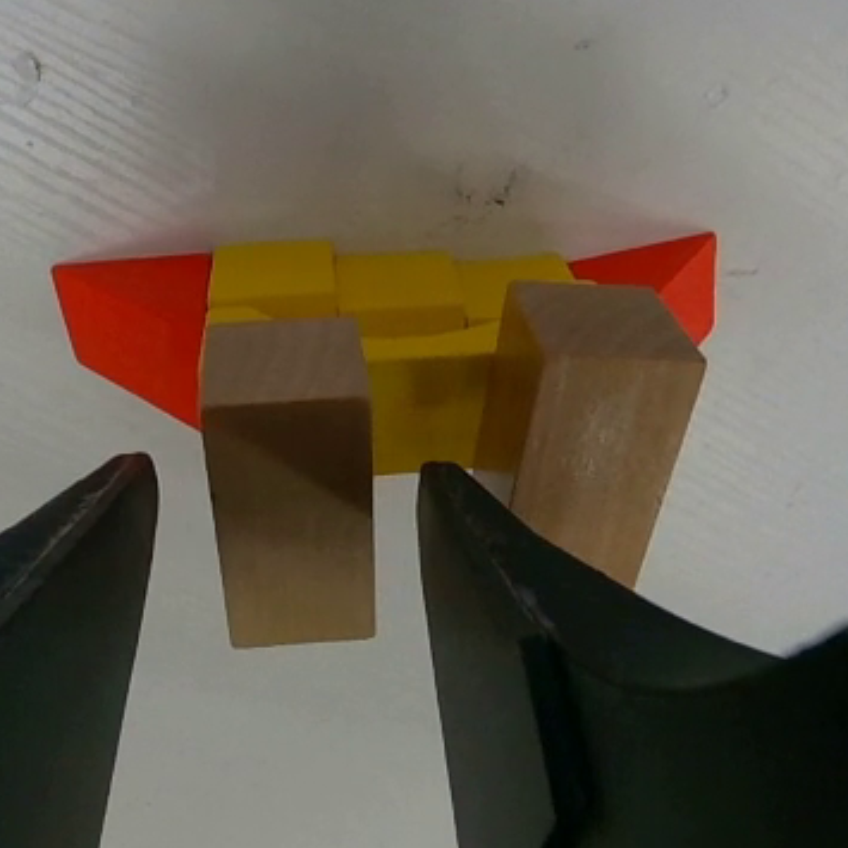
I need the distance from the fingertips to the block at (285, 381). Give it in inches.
0.8 in.
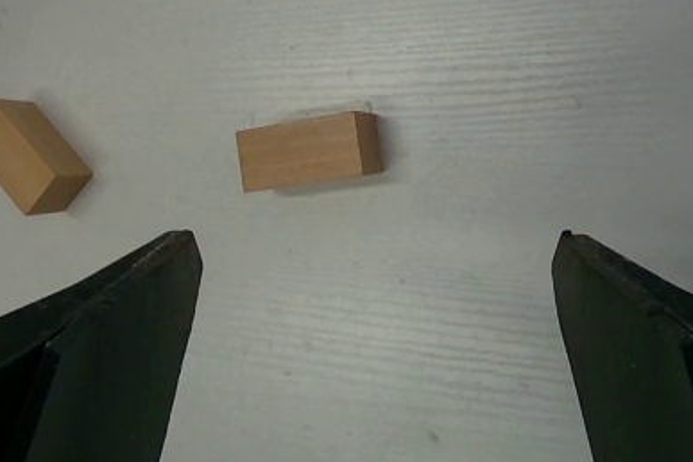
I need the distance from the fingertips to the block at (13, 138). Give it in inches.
8.8 in.
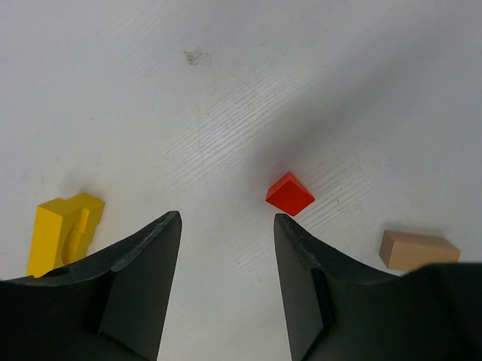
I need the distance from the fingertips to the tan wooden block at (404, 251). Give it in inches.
6.4 in.
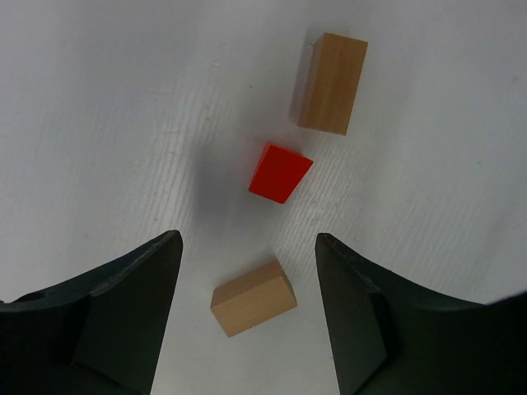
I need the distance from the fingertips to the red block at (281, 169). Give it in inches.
2.1 in.
